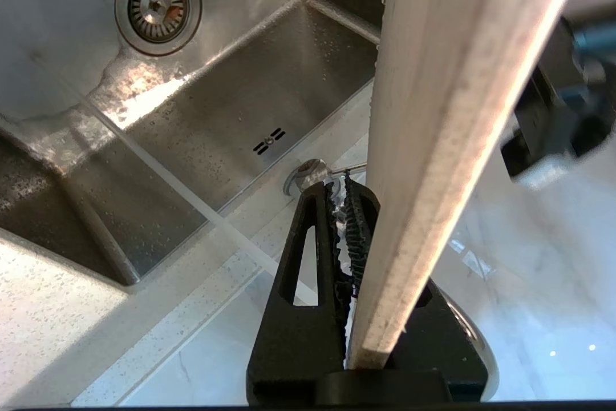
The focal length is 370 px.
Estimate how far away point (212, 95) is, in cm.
53.4
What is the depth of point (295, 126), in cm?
50.7
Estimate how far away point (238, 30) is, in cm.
55.3
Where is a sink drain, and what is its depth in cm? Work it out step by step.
Location: (155, 21)
Opposite edges: (118, 27), (197, 27)
Apparent size = 197 - 118 = 79 px
Actual size ≈ 10.3 cm
Depth = focal length * actual size / apparent size = 370 * 10.3 / 79 = 48.2 cm
